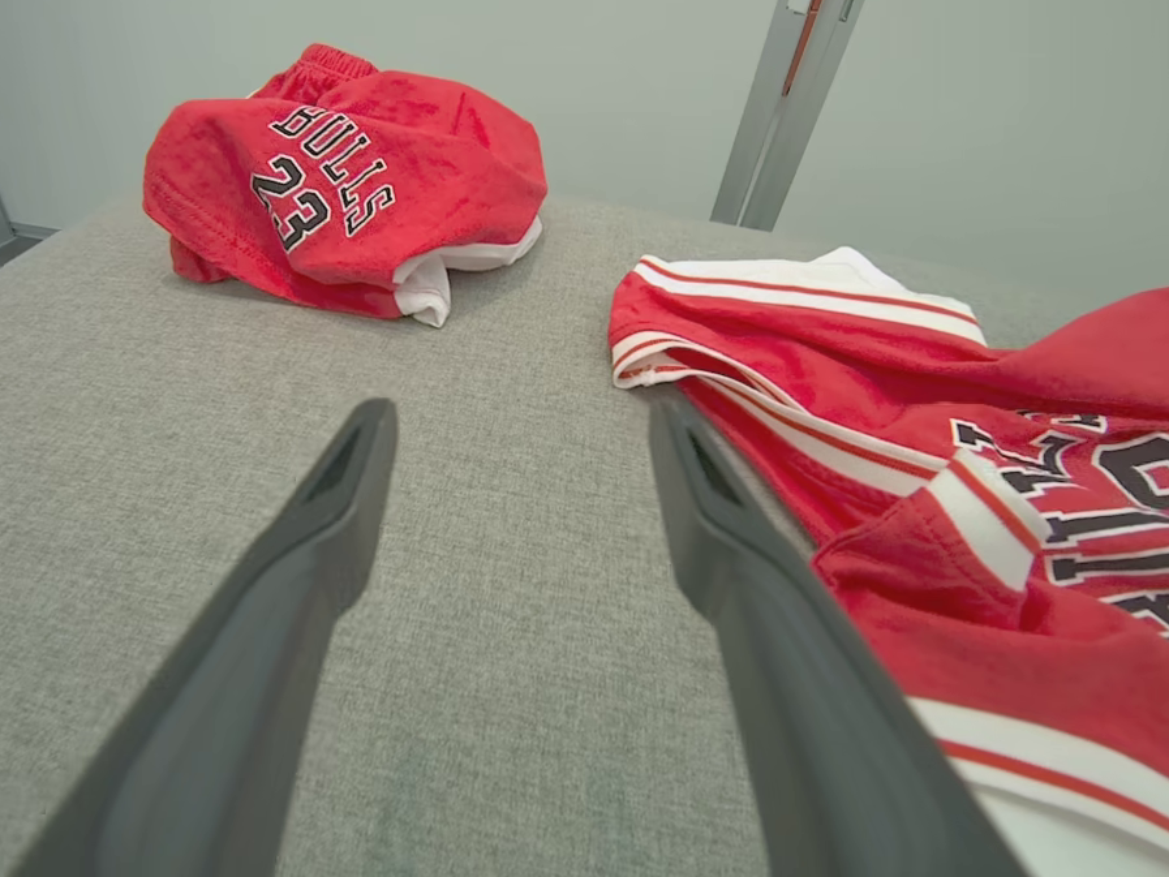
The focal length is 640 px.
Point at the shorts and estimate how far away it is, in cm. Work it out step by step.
Location: (348, 185)
Endpoints: (153, 141), (542, 225)
Size in pixels = sqrt((542 - 153)^2 + (225 - 141)^2) = 398 px
Actual size ≈ 17.7 cm
Distance = focal length * actual size / size in pixels = 640 * 17.7 / 398 = 28.5 cm
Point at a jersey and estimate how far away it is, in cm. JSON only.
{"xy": [1104, 368], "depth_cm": 25.0}
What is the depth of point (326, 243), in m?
0.273
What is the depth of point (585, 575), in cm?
19.9
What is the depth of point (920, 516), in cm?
16.7
